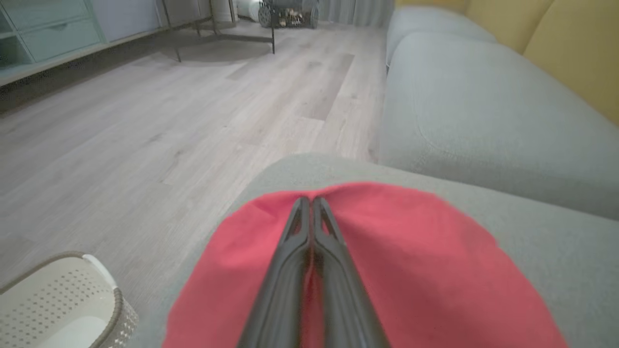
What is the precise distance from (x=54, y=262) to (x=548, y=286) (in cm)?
75.7

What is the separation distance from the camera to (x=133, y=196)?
0.76 metres

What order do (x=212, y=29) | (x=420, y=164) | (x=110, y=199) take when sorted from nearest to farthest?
(x=420, y=164), (x=110, y=199), (x=212, y=29)

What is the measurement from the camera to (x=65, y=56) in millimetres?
1240

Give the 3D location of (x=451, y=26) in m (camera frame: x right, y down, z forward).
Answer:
(0.838, -0.937, 1.349)

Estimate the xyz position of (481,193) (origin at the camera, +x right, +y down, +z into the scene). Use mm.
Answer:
(236, 12, 319)

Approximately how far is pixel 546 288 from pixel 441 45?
3.373 feet

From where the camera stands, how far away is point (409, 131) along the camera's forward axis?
0.53m

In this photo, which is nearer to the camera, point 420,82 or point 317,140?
point 420,82

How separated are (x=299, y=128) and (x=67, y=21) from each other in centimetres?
143.9

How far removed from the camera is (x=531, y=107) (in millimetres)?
526

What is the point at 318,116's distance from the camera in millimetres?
1186

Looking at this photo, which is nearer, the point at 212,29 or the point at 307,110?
the point at 307,110

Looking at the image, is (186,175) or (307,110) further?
(307,110)

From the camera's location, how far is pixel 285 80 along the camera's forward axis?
149.4 centimetres

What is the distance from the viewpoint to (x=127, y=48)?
1.87 metres

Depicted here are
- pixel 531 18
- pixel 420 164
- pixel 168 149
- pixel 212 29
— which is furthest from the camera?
pixel 212 29

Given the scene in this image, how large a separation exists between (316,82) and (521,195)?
1.31 metres

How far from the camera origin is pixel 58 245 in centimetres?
61.3

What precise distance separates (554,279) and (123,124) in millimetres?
1425

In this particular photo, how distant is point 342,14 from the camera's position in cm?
296.1

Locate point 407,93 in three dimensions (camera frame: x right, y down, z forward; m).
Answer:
(0.279, -0.262, 0.669)

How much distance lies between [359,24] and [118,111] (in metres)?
2.97
